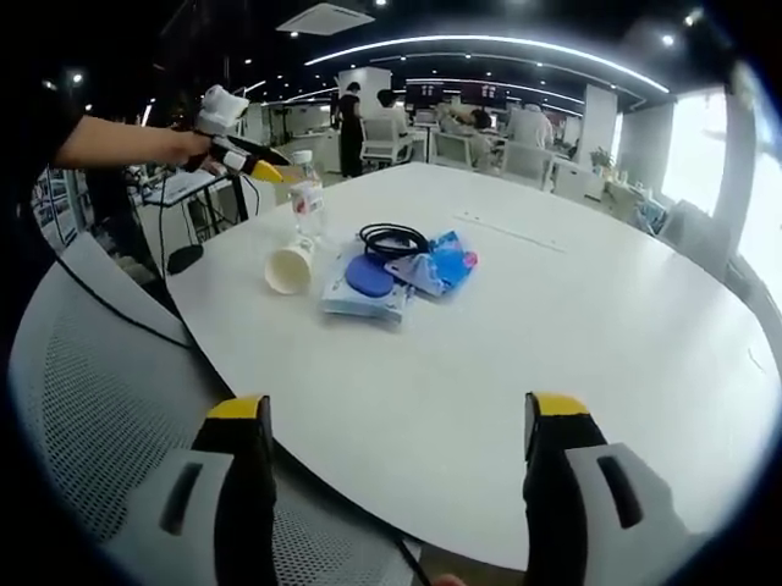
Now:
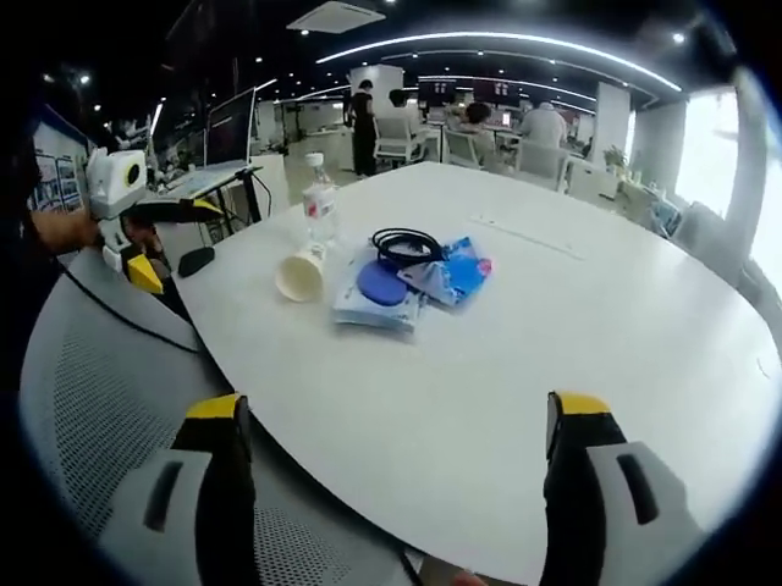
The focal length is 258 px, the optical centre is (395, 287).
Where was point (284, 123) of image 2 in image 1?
[271, 126]
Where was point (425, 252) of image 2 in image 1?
[412, 246]
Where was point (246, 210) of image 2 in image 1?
[234, 210]
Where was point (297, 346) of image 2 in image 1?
[286, 336]
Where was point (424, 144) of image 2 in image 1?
[411, 146]
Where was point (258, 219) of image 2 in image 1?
[246, 218]
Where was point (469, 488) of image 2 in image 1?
[463, 473]
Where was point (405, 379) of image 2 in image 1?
[394, 366]
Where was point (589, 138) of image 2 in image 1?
[576, 140]
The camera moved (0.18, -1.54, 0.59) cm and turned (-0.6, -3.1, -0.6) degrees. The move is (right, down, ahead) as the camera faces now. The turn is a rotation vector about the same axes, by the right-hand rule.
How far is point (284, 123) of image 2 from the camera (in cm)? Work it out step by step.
In image 1: (271, 126)
Lens distortion: too large to triangulate
Depth by eye ≈ 443.0 cm
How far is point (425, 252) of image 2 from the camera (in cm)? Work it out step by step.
In image 1: (412, 246)
Lens distortion: small
Without the rotation = (412, 246) rotated by (0.6, 3.1, 0.6) degrees = (427, 243)
Shift in y = 243 - 252 = -9 px, too small to triangulate
Depth by eye ≈ 44.6 cm
